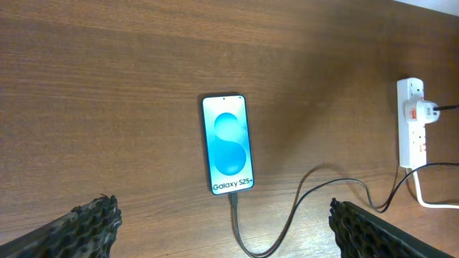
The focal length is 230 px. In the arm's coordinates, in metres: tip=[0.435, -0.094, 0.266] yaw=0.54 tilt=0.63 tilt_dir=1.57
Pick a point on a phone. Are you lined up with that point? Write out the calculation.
Phone: at (224, 107)
Going straight down, the gripper lands at: (165, 163)
Gap right in the picture: about 0.090 m
Gap up in the picture: about 0.090 m
Picture right, in the arm's axes = (cos(yaw), sin(yaw)) = (cos(0.54), sin(0.54)) = (0.858, 0.514)
Picture up, in the arm's axes = (-sin(yaw), cos(yaw)) = (-0.514, 0.858)
Move = gap right * picture right + gap up * picture up = 0.090 * (0.858, 0.514) + 0.090 * (-0.514, 0.858) = (0.031, 0.123) m
Goal = tip + move = (0.435, -0.094) + (0.031, 0.123) = (0.466, 0.029) m
Distance to move = sqrt(0.031^2 + 0.123^2) = 0.127 m
Lined up (within 0.02 m)? 0.127 >= 0.02, so no
